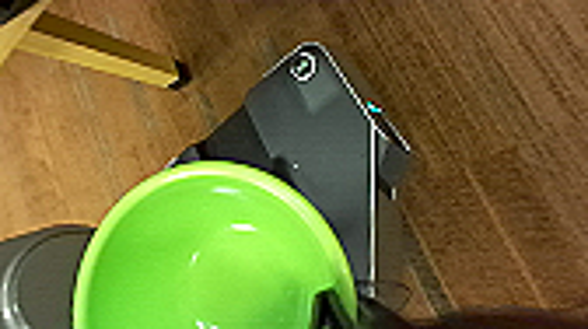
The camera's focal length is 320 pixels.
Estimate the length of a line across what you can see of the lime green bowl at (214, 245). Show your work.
Actual span ~ 12.7 cm
Edges: (89, 245), (337, 245)
Span in pixels = 337 - 89 = 248 px
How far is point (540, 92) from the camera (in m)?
0.711
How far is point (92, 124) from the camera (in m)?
1.446
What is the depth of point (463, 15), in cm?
77.1
